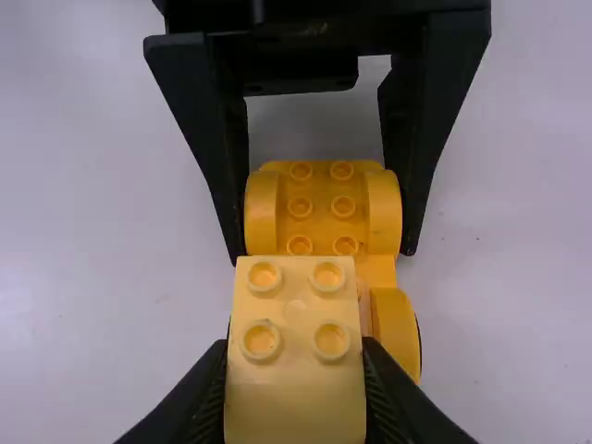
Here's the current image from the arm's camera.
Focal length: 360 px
Tell me the distance from the viewpoint to the pale yellow block at (297, 305).
(A) 9.0 centimetres (B) 17.5 centimetres

A

Please report the distance between the lens and point (135, 304).
(A) 32.0 centimetres (B) 6.7 centimetres (C) 3.1 centimetres (D) 14.6 centimetres

D

At what distance from the camera does point (456, 105) appear?
(A) 2.8 centimetres (B) 5.5 centimetres (C) 22.0 centimetres (D) 11.0 centimetres

D

Determine whether point (176, 61) or point (517, 294) is closer to the camera.
(A) point (176, 61) (B) point (517, 294)

A

Based on this photo, what's the distance between point (517, 294) and the pale yellow block at (297, 305)?
(A) 9.9 centimetres (B) 5.8 centimetres

A

Compare the depth of point (383, 341) and point (91, 311). Which is farther?
(A) point (91, 311) (B) point (383, 341)

A

Could you tell me how far apart point (456, 105) and point (176, 61) really are?
(A) 8.4 centimetres (B) 4.1 centimetres

A

